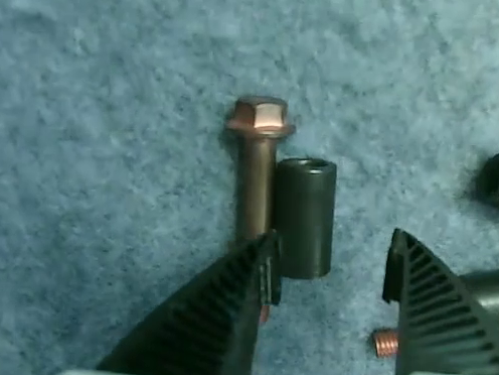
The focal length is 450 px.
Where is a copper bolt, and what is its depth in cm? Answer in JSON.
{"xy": [258, 170], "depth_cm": 13.7}
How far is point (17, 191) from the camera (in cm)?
14.5
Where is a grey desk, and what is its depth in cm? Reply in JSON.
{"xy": [105, 39], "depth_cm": 13.6}
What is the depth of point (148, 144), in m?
0.143
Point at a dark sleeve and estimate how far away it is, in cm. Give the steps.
Position in the image: (305, 216)
Opposite edges: (299, 279), (306, 158)
Apparent size = √((306 - 299)² + (279 - 158)²) = 121 px
Actual size ≈ 3.7 cm
Distance = focal length × actual size / apparent size = 450 × 3.7 / 121 = 13.8 cm
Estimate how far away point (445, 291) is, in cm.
10.2
